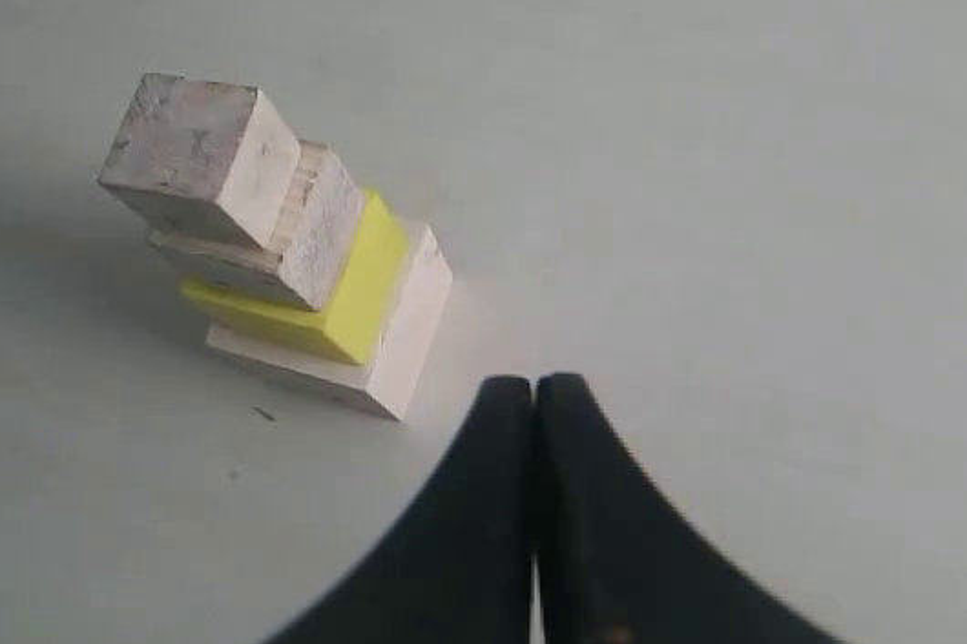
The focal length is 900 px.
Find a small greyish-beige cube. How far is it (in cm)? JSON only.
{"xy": [203, 155], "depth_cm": 27.1}
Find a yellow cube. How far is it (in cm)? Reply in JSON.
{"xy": [340, 332], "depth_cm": 35.7}
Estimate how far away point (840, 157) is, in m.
0.497
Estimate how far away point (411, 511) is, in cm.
8.4
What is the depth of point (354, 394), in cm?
41.5
